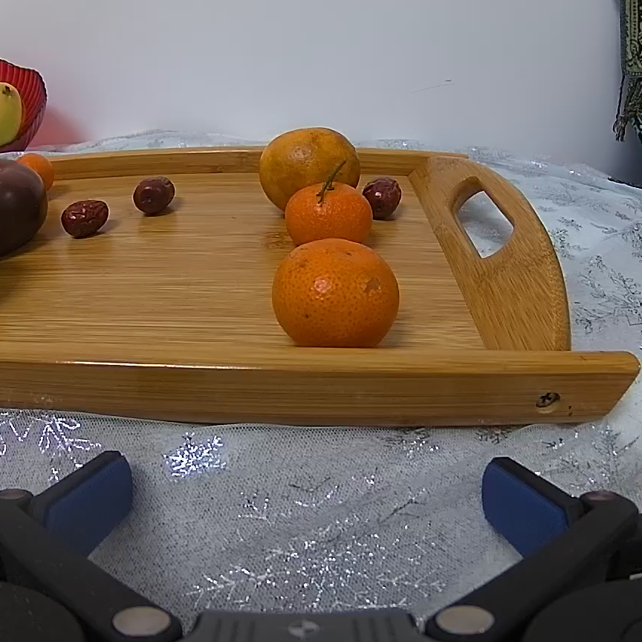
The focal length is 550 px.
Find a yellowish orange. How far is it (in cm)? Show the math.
Pixel: (309, 163)
Edge pixels: (259, 179), (355, 148)
Apparent size = sqrt((355 - 259)^2 + (179 - 148)^2) = 101 px
Actual size ≈ 5.2 cm
Depth = focal length * actual size / apparent size = 550 * 5.2 / 101 = 28.3 cm
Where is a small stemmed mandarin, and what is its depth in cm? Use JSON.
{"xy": [328, 214], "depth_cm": 24.1}
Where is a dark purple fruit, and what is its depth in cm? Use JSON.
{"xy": [4, 204], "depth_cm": 24.7}
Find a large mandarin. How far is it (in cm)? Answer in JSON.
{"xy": [335, 291], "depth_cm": 16.9}
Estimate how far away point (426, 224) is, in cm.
29.6
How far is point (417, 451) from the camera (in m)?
0.16
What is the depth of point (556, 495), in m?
0.10
